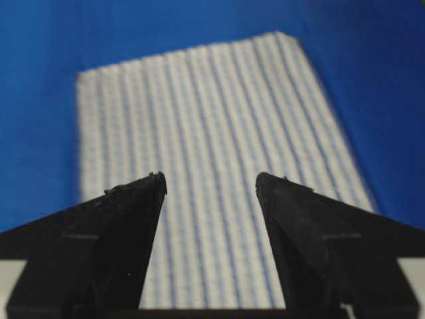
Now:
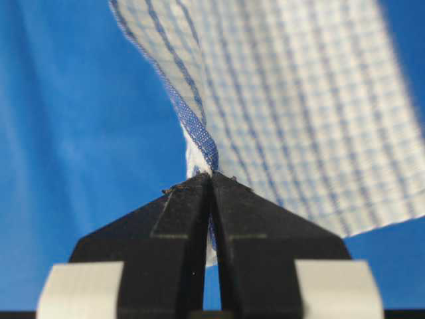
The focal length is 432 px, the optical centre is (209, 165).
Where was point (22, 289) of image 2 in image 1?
out of view
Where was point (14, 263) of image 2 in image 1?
out of view
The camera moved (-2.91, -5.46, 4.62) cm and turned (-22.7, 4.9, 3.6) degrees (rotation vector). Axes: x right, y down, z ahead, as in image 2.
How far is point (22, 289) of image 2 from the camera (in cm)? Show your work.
Match in image 1: out of view, so can't triangulate
Depth ≈ 31.0 cm
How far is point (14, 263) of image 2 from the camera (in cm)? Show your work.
Match in image 1: out of view, so can't triangulate
Depth ≈ 31.4 cm
